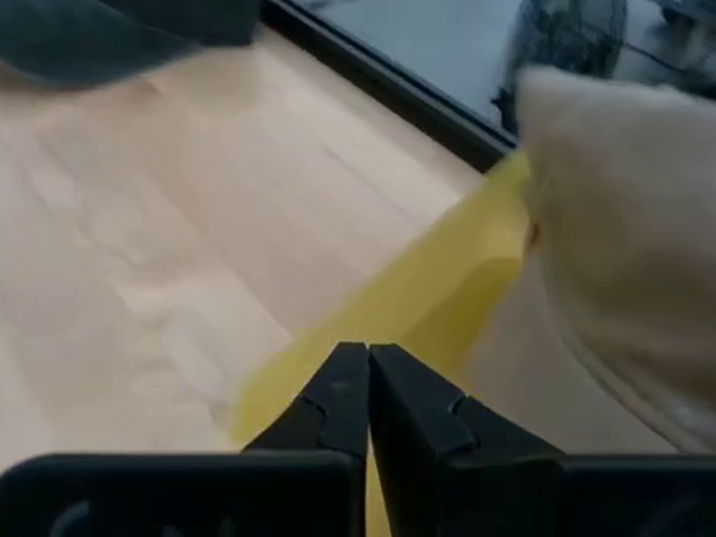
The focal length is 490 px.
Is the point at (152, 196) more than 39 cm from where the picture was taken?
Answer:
No.
